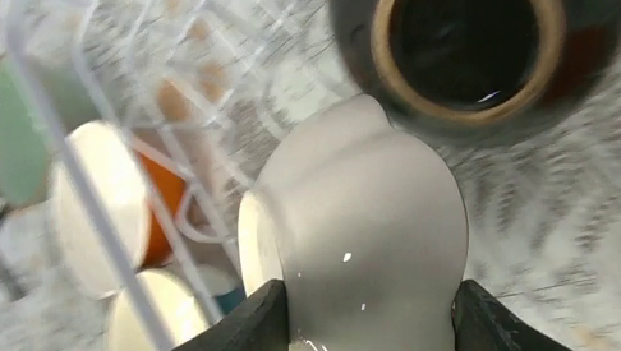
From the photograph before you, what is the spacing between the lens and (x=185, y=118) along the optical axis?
16.35 inches

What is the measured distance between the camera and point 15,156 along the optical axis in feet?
1.506

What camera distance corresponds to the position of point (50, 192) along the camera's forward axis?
0.439 metres

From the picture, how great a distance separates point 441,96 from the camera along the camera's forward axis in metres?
0.168

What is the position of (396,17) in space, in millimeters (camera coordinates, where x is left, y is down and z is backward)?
(-25, -46, -163)

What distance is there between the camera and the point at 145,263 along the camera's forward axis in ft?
1.165

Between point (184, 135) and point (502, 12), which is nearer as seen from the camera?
point (502, 12)

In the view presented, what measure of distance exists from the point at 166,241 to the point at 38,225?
0.857 feet

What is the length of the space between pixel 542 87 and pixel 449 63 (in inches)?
1.11

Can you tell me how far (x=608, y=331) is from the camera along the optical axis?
0.732 ft

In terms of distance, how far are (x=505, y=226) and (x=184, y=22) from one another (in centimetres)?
27.5

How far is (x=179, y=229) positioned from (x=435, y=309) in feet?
0.969

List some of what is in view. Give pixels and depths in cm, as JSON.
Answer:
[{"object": "white bowl", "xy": [371, 258], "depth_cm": 13.5}]

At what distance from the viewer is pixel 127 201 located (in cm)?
38.6

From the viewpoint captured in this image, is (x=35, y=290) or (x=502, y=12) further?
(x=35, y=290)

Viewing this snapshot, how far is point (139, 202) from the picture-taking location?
0.369m

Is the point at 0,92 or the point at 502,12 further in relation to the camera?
the point at 0,92

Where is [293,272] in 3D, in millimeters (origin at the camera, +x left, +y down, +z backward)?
(4, 25, -140)
